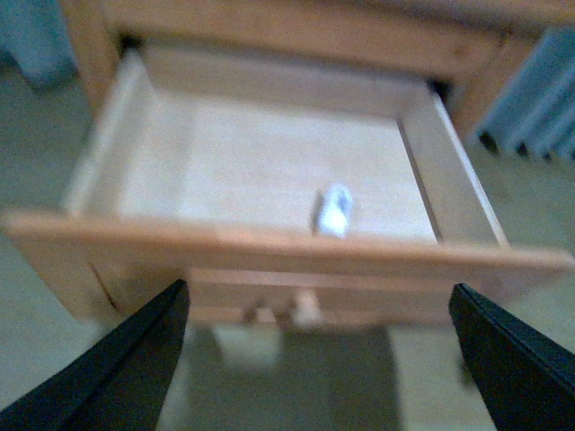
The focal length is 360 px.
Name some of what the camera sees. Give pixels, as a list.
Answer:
- medicine bottle [334, 211]

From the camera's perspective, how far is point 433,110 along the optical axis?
1.411ft

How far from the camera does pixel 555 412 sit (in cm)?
6.6

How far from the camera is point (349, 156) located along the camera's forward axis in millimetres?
442

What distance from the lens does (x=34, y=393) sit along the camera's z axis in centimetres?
6.1

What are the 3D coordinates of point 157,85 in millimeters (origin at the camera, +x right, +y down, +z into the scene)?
(-158, -164, 434)

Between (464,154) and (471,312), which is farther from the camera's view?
(464,154)

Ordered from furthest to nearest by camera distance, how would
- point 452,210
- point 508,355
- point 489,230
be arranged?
point 452,210 > point 489,230 > point 508,355

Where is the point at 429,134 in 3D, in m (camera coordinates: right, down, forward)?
(0.173, -0.106, 0.436)

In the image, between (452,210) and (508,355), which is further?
(452,210)

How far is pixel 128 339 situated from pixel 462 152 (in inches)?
15.51

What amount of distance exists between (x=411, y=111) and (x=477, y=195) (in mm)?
178

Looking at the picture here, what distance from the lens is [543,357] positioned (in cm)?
6.9

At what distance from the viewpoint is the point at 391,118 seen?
1.615 ft

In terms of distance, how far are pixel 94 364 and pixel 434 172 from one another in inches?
16.56

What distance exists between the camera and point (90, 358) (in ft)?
0.225

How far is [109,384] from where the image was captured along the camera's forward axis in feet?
0.210
